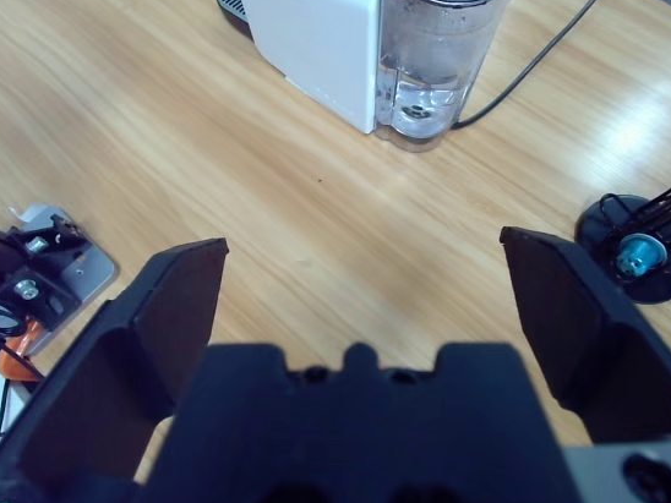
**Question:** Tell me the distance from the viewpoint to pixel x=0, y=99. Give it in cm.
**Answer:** Around 45 cm.

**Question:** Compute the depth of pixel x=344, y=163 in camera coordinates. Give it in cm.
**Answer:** Around 39 cm.

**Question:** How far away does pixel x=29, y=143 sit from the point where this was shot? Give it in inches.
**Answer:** Around 17 in.

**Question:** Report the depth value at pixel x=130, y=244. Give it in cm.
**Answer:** Around 37 cm.

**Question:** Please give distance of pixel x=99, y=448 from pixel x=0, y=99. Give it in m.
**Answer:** Around 0.56 m.

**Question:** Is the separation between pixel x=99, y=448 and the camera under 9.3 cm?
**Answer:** Yes.

